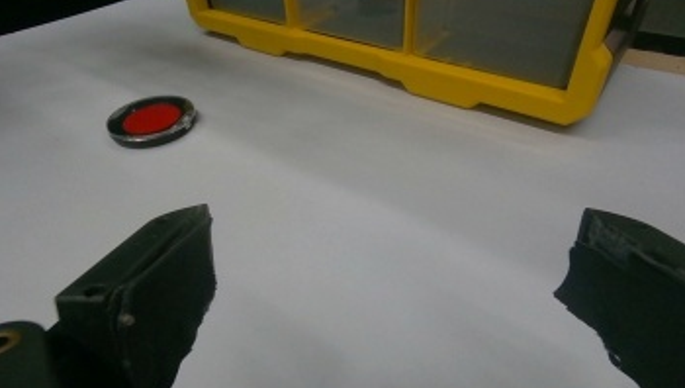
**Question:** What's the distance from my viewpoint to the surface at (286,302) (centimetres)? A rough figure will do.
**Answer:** roughly 19 cm

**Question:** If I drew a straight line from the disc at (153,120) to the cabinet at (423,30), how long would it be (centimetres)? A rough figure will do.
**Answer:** roughly 20 cm

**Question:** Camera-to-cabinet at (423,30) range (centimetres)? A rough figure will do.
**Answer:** roughly 31 cm

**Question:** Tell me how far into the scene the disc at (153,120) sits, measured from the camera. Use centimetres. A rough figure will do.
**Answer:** roughly 30 cm

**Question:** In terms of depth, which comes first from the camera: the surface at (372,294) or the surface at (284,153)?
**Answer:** the surface at (372,294)

